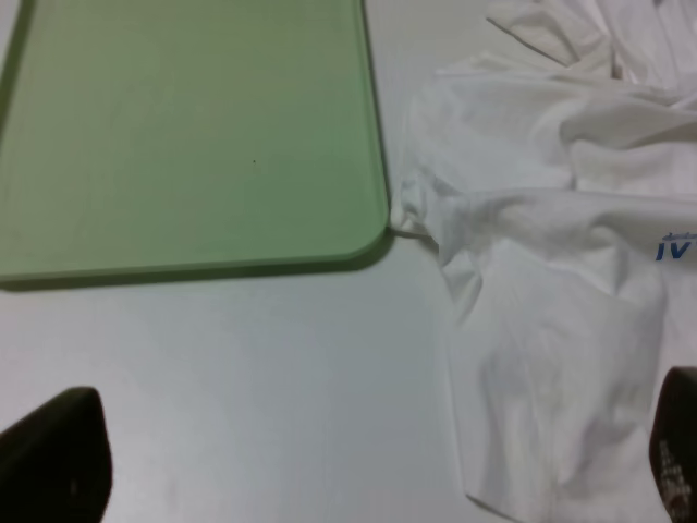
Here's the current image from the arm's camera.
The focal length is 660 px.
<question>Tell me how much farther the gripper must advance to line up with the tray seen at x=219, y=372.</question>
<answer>Something like 234 millimeters.</answer>
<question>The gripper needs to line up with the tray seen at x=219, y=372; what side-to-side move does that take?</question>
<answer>Roughly 82 millimeters to the left.</answer>
